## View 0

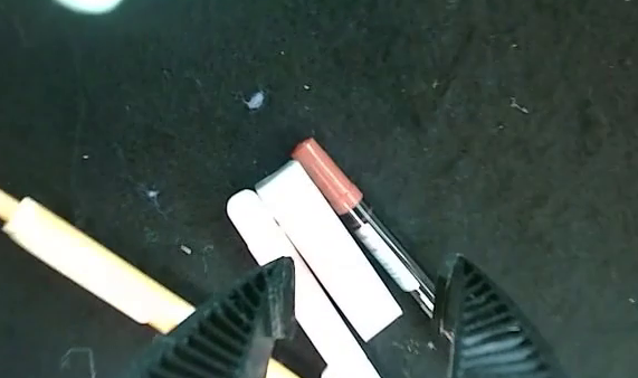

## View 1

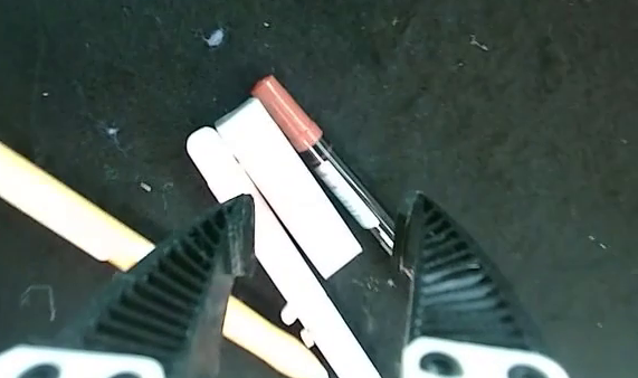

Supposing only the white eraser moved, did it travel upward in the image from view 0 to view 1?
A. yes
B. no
A
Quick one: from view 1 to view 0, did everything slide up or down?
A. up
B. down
B
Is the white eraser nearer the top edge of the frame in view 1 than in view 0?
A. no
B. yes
B
